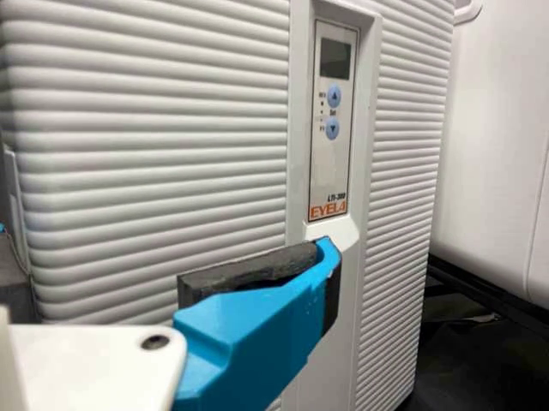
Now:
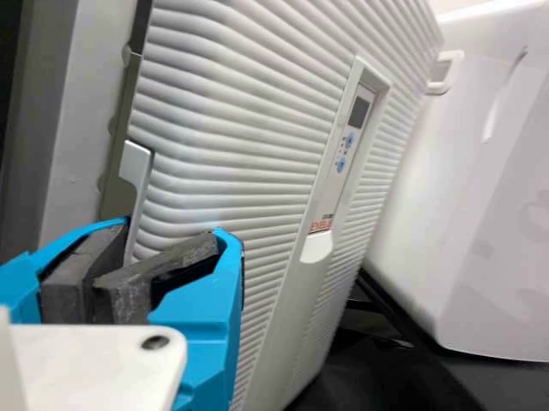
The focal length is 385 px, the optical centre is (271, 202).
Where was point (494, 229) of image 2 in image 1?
out of view
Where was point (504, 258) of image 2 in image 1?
out of view
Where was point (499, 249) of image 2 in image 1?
out of view
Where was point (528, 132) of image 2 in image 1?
out of view
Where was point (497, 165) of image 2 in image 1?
out of view
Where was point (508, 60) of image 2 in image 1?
out of view
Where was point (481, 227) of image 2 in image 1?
out of view
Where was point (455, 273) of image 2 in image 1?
out of view
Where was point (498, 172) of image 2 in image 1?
out of view
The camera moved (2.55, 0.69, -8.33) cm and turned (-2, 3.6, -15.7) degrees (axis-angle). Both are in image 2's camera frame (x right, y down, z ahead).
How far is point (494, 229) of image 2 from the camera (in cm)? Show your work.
Same point in image 1: out of view, so can't triangulate
Depth by eye ≈ 34.8 cm
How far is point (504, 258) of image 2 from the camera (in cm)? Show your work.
Same point in image 1: out of view, so can't triangulate
Depth by eye ≈ 36.1 cm
